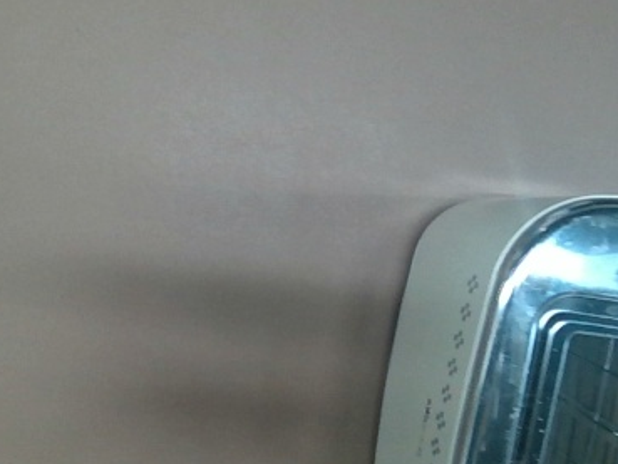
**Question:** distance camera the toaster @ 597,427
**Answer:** 299 mm

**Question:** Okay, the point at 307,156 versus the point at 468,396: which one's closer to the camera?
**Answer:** the point at 468,396

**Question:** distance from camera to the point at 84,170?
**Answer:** 433 mm

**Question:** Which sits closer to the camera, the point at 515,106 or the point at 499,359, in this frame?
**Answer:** the point at 499,359

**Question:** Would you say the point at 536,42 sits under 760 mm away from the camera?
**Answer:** yes

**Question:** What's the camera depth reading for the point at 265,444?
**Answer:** 449 mm

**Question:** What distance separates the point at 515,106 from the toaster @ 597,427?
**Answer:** 230 mm

